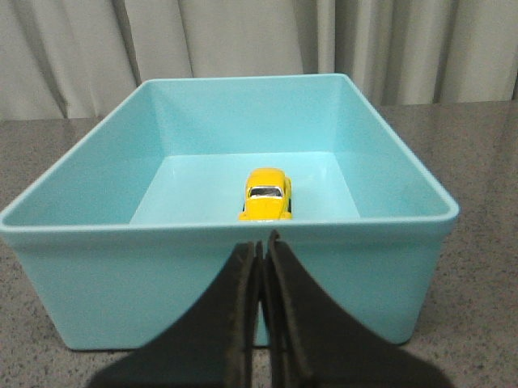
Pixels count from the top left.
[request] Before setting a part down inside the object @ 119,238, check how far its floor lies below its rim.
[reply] 10.0 centimetres
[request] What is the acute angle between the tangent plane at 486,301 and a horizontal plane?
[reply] 0 degrees
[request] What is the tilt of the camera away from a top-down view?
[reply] 60 degrees
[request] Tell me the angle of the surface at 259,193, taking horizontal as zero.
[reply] 25 degrees
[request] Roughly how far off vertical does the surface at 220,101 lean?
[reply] 0 degrees
